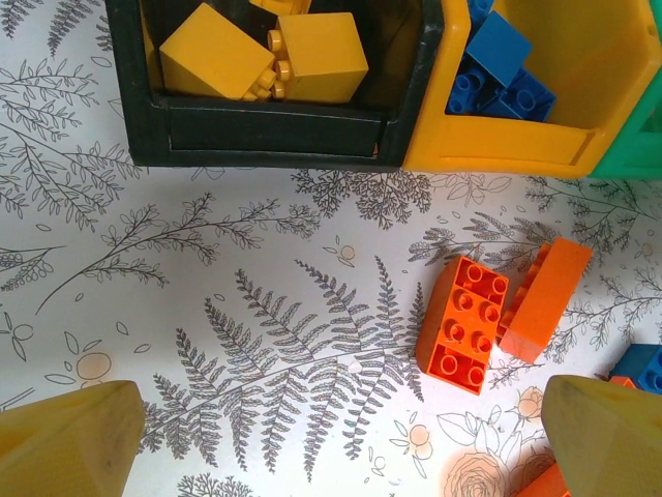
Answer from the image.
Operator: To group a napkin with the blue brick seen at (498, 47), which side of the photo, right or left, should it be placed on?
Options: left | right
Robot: right
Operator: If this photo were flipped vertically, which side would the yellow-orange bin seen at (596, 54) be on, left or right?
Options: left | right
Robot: right
